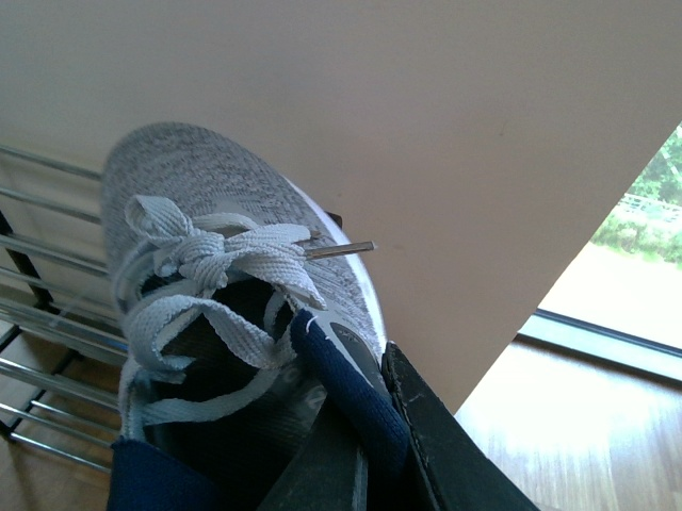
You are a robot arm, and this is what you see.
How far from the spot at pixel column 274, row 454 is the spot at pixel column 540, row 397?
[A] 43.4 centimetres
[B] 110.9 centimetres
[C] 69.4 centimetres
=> [B]
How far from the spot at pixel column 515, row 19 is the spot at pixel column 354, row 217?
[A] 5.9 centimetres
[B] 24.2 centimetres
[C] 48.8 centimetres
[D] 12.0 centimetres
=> [B]
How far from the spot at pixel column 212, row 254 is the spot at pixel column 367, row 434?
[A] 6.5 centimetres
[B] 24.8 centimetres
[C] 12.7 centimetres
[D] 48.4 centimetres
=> [A]
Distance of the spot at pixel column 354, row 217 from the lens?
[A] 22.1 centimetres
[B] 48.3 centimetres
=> [B]
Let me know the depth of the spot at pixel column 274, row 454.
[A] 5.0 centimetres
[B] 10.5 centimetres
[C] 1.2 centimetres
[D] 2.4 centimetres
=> [B]
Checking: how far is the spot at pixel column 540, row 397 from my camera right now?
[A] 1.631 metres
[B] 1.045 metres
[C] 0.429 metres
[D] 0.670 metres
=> [B]
